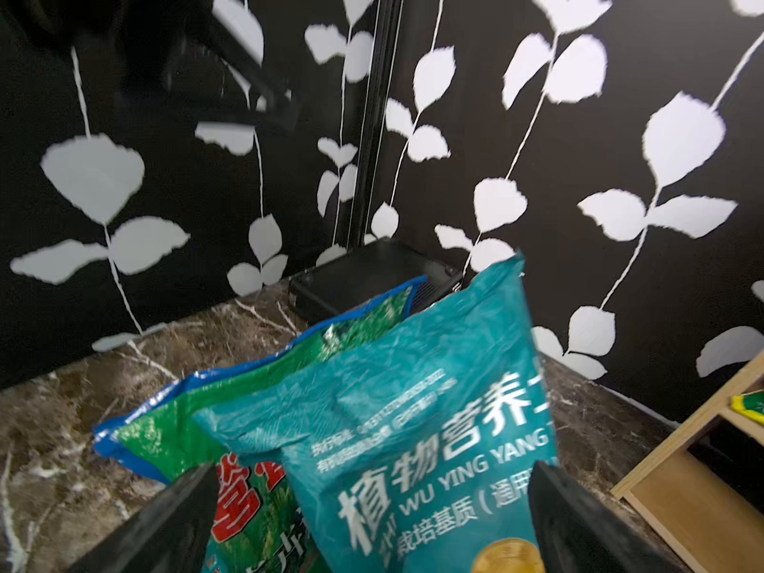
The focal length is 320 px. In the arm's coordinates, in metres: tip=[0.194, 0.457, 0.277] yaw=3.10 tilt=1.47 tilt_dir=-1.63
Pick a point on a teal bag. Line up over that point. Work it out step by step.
Teal bag: at (420, 422)
Spot straight below the gripper: below the picture
Error right in the picture ~ 0.030 m
Error up in the picture ~ 0.047 m
Picture right, in the arm's axes = (cos(yaw), sin(yaw)) = (cos(3.10), sin(3.10)) = (-0.999, 0.042)
Picture up, in the arm's axes = (-sin(yaw), cos(yaw)) = (-0.042, -0.999)
Move = error right * picture right + error up * picture up = 0.030 * (-0.999, 0.042) + 0.047 * (-0.042, -0.999) = (-0.032, -0.046) m
New position = tip + move = (0.194, 0.457) + (-0.032, -0.046) = (0.162, 0.411) m
Length of the move = sqrt((-0.032)**2 + (-0.046)**2) = 0.056 m
Already lined up (within 0.02 m)? 0.056 >= 0.02, so no
